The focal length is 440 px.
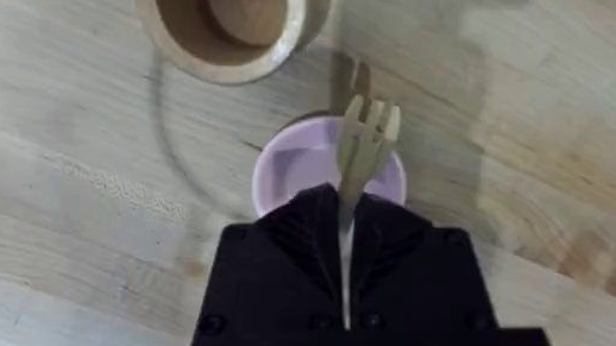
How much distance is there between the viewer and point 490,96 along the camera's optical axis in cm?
21.3

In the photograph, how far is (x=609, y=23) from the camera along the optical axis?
19.7 centimetres

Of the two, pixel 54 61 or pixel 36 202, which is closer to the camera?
pixel 54 61

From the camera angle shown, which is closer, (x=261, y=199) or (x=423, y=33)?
(x=423, y=33)

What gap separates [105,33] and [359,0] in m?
0.12

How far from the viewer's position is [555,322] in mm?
264

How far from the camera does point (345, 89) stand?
0.22 meters

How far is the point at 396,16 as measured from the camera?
0.661 ft

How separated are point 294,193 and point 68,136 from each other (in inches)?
4.67

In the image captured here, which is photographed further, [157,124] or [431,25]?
[157,124]

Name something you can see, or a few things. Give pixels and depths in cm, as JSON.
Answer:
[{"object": "pale wooden fork", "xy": [365, 139], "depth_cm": 19.3}, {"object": "small pink plate", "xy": [283, 169], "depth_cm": 22.5}]

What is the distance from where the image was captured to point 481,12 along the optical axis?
199 mm

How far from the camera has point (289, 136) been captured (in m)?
0.21

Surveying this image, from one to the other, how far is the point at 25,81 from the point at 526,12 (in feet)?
0.80

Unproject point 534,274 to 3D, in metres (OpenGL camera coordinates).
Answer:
(0.135, -0.061, -0.251)

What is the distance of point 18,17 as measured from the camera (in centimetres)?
21.1

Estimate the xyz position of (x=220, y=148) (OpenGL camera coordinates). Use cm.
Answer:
(-4.5, 1.3, -23.1)

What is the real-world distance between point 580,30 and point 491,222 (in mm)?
109
